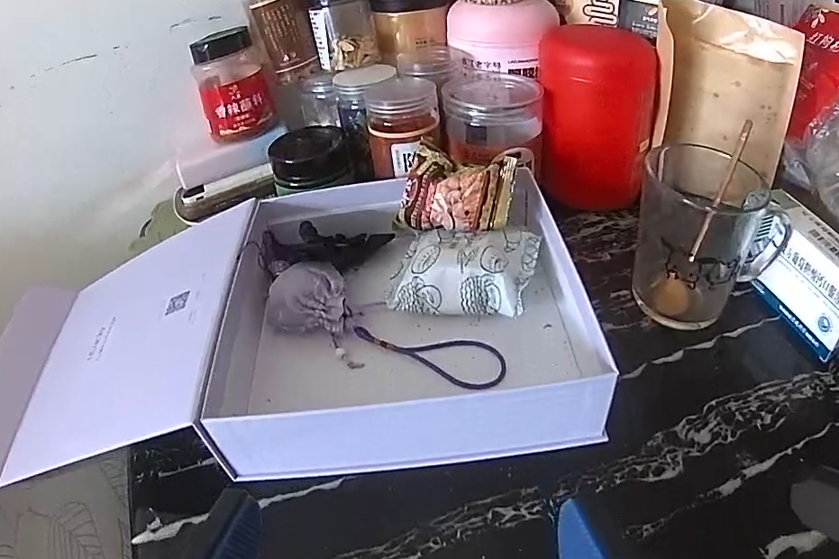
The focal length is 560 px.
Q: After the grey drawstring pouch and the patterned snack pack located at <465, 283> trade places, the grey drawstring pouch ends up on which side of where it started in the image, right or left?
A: right
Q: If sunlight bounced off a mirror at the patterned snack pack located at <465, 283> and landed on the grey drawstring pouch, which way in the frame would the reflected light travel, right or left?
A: left
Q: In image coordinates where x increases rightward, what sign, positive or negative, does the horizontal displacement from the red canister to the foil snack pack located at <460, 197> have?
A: negative
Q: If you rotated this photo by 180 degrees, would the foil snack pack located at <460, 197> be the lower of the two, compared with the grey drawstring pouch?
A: yes
